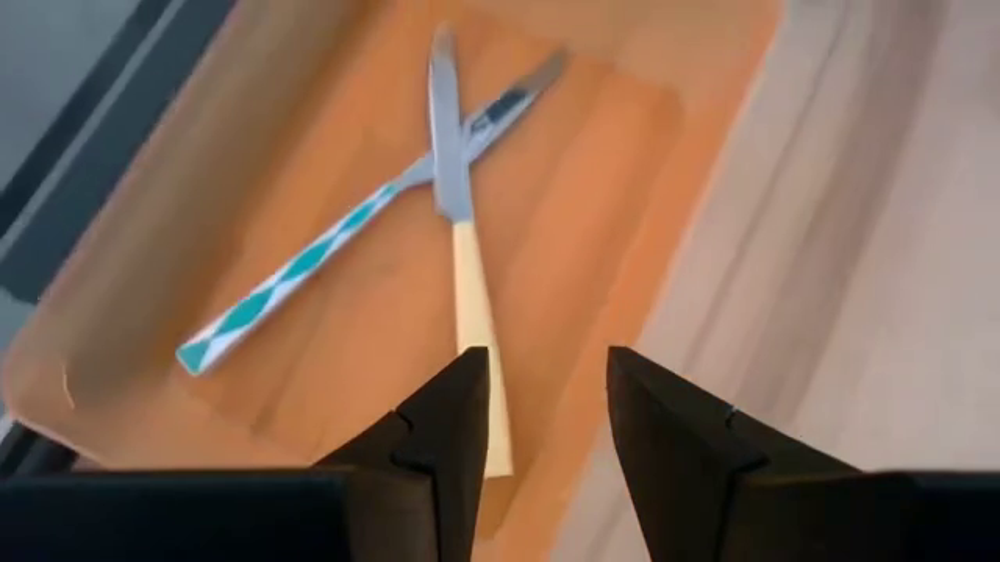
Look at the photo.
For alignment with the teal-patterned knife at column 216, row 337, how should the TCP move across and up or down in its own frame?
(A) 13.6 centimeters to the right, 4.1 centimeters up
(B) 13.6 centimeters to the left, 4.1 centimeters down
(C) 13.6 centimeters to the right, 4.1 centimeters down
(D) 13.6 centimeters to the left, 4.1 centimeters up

(B) 13.6 centimeters to the left, 4.1 centimeters down

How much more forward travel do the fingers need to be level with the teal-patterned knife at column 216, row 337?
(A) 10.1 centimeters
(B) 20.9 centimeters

(A) 10.1 centimeters

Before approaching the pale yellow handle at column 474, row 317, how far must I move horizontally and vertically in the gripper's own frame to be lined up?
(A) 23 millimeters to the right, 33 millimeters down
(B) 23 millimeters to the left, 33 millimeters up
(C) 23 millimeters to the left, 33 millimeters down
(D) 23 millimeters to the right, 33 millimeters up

(C) 23 millimeters to the left, 33 millimeters down

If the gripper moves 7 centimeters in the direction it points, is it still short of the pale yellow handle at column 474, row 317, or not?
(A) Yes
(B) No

(A) Yes

